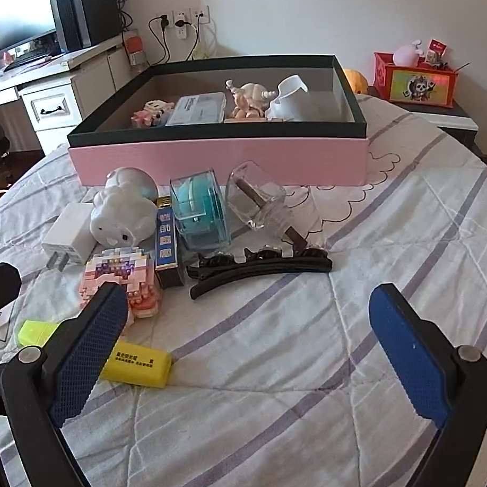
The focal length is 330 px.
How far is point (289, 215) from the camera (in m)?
0.250
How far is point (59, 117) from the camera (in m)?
1.084
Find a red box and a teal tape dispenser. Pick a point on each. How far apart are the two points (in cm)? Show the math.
Red box: pixel (417, 80), depth ≈ 110.4 cm
Teal tape dispenser: pixel (199, 215), depth ≈ 20.9 cm
Difference in the image plane ≈ 85.0 cm
Depth difference = 110.4 − 20.9 = 89.5 cm
Distance = √(difference in the image plane² + depth difference²) = √(85.0² + 89.5²) = 123.4 cm
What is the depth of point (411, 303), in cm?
17.2
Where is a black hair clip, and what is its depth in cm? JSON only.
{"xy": [263, 268], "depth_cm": 20.5}
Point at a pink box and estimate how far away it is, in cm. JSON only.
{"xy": [220, 157], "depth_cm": 27.3}
